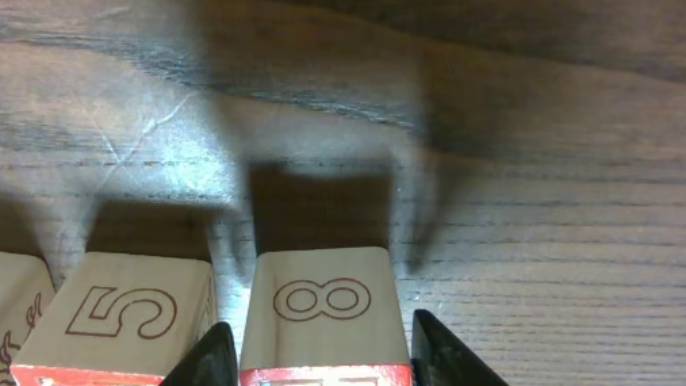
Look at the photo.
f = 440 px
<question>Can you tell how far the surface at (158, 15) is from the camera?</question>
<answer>The surface at (158, 15) is at a depth of 7.0 cm.</answer>
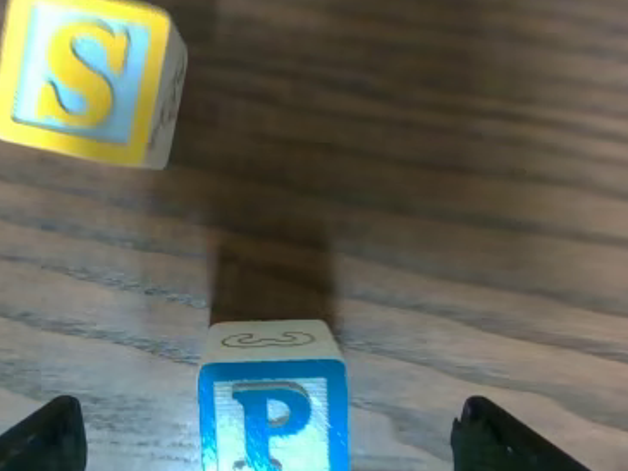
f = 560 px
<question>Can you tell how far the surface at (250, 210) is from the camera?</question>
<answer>The surface at (250, 210) is at a depth of 13.7 cm.</answer>
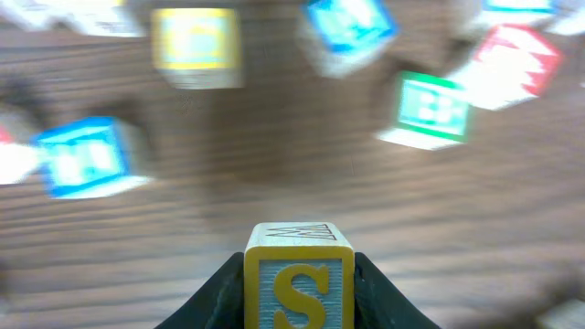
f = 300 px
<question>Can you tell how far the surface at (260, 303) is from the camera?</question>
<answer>The surface at (260, 303) is at a depth of 7.6 cm.</answer>
